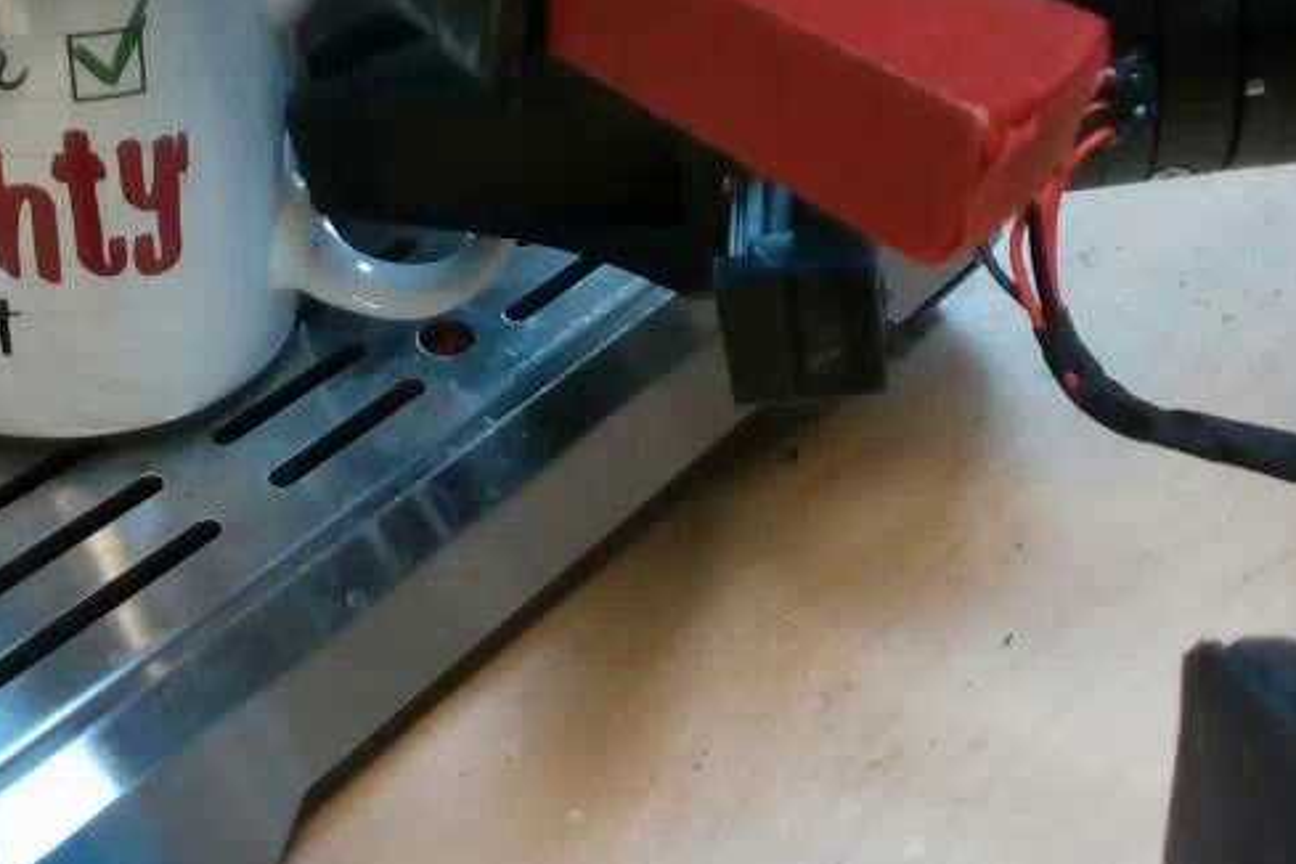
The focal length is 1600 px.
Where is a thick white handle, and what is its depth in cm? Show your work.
Position in the image: (314, 261)
Edges: (275, 230), (479, 290)
Apparent size = √((479 − 275)² + (290 − 230)²) = 213 px
True size ≈ 3.8 cm
Depth = focal length × true size / apparent size = 1600 × 3.8 / 213 = 28.5 cm
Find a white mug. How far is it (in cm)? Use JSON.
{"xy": [30, 17], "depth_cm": 22.0}
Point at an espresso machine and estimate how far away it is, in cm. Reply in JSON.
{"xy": [178, 624], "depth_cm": 25.8}
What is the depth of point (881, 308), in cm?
19.0
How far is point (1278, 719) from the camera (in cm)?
10.6
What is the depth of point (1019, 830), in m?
0.300
